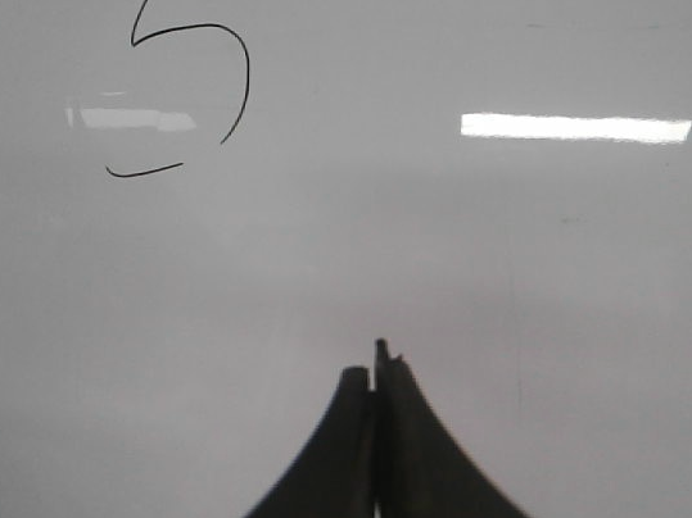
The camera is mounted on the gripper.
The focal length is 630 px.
Along the optical axis, the point at (129, 508) is offset behind the point at (550, 32) by 8.3 centimeters.
Measured from the camera, the closer of the point at (551, 181) and the point at (311, 481) is the point at (311, 481).
The point at (93, 449) sits 41.1 centimeters from the camera.
